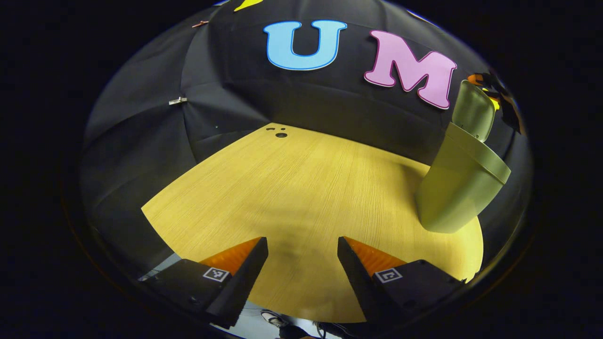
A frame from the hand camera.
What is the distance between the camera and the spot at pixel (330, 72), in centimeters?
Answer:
About 43.7 cm.
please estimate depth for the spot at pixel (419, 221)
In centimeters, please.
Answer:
About 31.4 cm.
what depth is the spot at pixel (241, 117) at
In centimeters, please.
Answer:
About 68.7 cm.
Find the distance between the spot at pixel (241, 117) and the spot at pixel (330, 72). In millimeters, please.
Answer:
About 496 mm.
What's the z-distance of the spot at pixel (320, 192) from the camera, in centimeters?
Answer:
About 39.8 cm.
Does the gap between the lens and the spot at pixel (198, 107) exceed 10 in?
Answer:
Yes.
